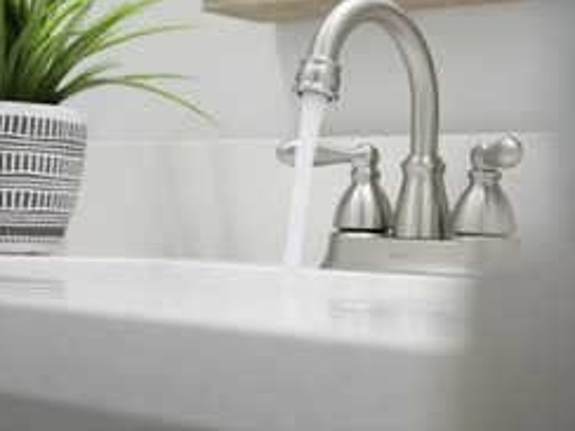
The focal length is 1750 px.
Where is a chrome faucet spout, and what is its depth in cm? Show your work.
Location: (423, 107)
Edge pixels: (347, 1), (446, 236)
Size in the image = √((446 - 347)² + (236 - 1)²) = 255 px
Actual size ≈ 18.4 cm
Depth = focal length · actual size / size in the image = 1750 · 18.4 / 255 = 126.3 cm
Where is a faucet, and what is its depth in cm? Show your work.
Location: (423, 168)
Edge pixels: (335, 8), (455, 274)
Size in the image = √((455 - 335)² + (274 - 8)²) = 292 px
Actual size ≈ 20.9 cm
Depth = focal length · actual size / size in the image = 1750 · 20.9 / 292 = 125.3 cm
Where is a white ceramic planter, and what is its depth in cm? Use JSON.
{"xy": [3, 175], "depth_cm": 133.4}
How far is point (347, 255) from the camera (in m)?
1.257
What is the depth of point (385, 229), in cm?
126.8
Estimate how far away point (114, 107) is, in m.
1.624
